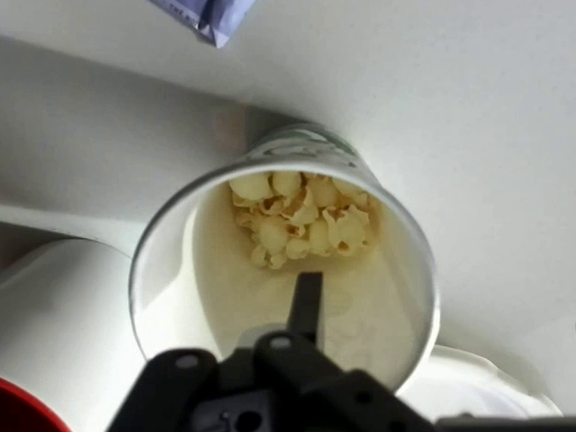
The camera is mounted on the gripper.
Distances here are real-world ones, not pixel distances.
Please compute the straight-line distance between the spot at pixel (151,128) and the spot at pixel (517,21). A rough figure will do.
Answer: Roughly 17 centimeters.
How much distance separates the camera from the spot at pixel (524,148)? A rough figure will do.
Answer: Roughly 25 centimeters.
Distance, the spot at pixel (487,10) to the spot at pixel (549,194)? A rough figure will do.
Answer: Roughly 9 centimeters.
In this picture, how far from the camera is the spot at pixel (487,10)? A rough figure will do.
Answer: Roughly 23 centimeters.
